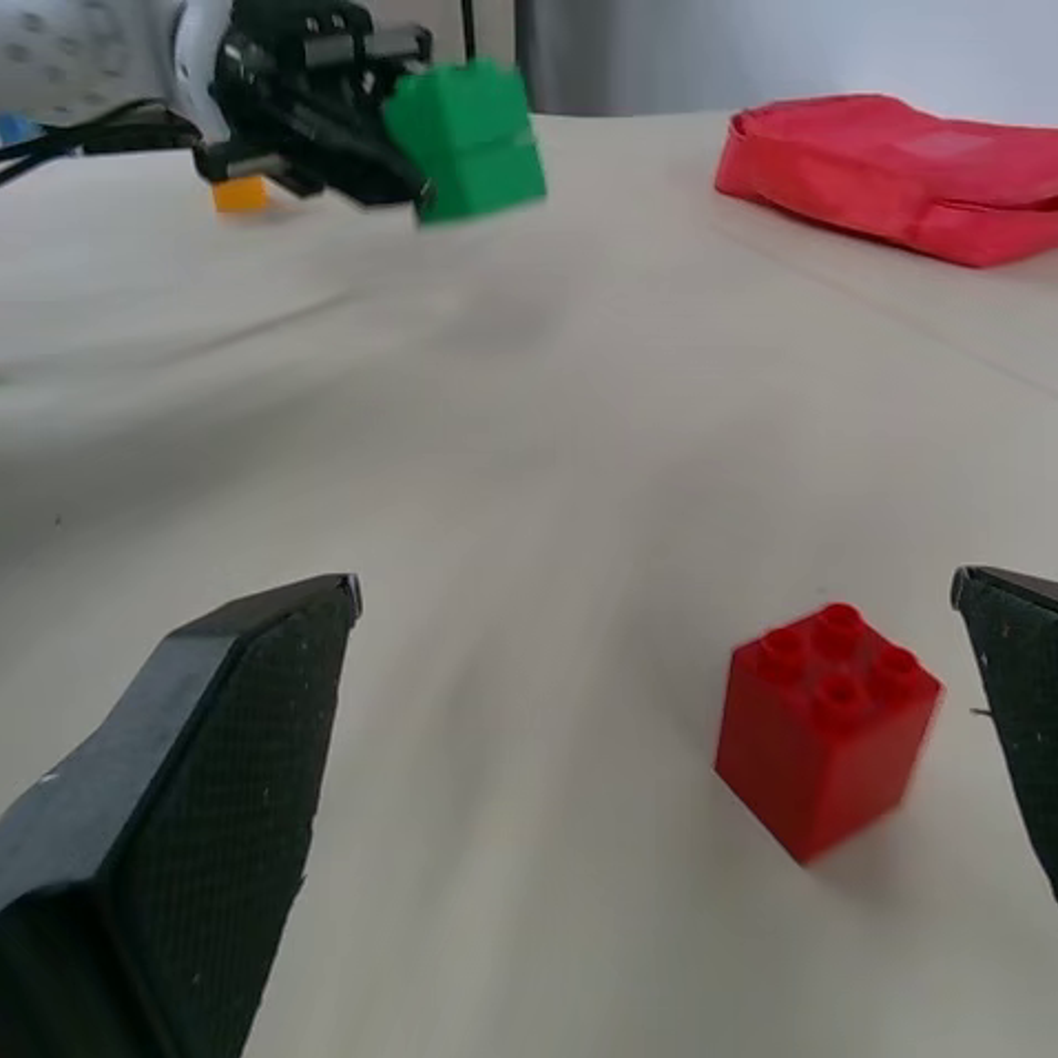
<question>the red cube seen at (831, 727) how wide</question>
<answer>I'd say 4.6 cm.</answer>
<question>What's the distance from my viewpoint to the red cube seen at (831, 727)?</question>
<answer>That's 16.1 cm.</answer>
